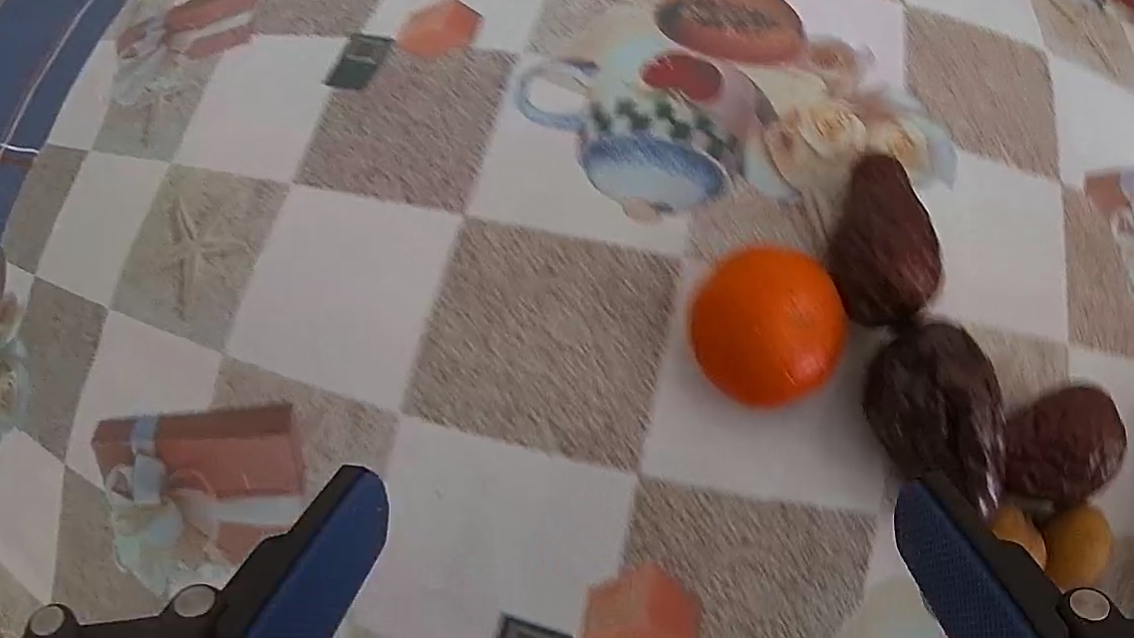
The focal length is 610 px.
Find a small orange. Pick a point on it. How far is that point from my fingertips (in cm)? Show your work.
Where the fingertips would meet: pixel (635, 450), depth ≈ 13.1 cm
Small orange: pixel (766, 325), depth ≈ 13.5 cm
Forward = object depth − fingertip depth = 13.5 − 13.1 = 0.4 cm
Right of the fingertips ≈ 2.9 cm
Down from the fingertips ≈ -2.7 cm
Distance = √(forward² + right² + down²) = √(0.4² + 2.9² + (-2.7)²) = 4.0 cm
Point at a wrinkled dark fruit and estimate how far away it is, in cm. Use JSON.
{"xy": [933, 397], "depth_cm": 12.7}
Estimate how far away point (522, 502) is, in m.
0.149
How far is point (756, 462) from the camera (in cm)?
15.4
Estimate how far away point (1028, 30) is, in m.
0.202
